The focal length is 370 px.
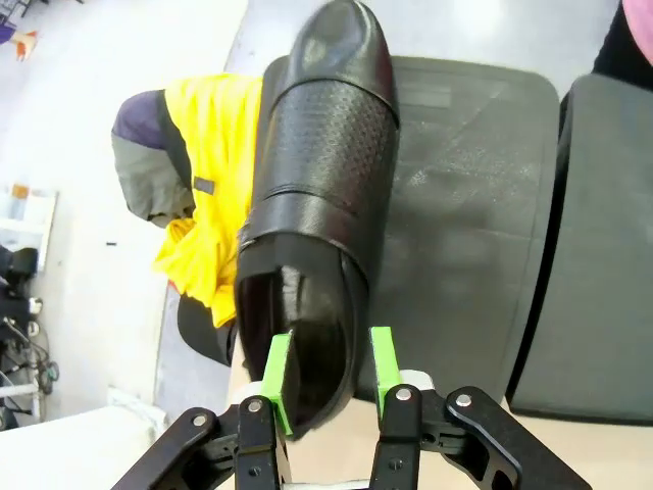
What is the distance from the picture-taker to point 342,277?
0.171 m

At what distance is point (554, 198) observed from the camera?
0.722 ft

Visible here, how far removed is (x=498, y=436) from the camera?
0.080m

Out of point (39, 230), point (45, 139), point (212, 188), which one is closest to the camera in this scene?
point (212, 188)

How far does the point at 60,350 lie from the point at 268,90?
2270mm

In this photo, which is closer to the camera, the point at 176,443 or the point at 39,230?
the point at 176,443

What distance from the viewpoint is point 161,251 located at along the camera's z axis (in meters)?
0.904

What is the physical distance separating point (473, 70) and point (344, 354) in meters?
0.189

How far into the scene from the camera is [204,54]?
1583 mm

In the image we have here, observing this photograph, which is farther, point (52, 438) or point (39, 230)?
point (39, 230)

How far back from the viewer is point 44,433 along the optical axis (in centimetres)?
101.6

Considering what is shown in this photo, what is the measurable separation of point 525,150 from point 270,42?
157.5cm

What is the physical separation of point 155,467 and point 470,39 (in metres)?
1.473

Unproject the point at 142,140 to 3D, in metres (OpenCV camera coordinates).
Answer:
(-0.371, -0.221, 0.655)

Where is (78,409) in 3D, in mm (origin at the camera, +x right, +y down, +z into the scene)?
(-1454, 925, 1665)

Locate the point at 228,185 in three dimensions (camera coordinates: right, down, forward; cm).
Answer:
(-18.7, -12.3, 67.0)

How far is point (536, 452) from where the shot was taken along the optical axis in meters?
0.071

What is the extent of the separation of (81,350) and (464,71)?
2.179 metres

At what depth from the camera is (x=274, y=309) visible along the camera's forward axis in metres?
0.192

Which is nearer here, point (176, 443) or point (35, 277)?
point (176, 443)

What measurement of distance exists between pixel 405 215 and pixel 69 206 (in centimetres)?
223.5

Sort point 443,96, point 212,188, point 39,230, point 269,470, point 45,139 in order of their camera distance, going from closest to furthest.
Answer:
point 269,470, point 443,96, point 212,188, point 39,230, point 45,139

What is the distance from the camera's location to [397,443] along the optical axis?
0.274 feet
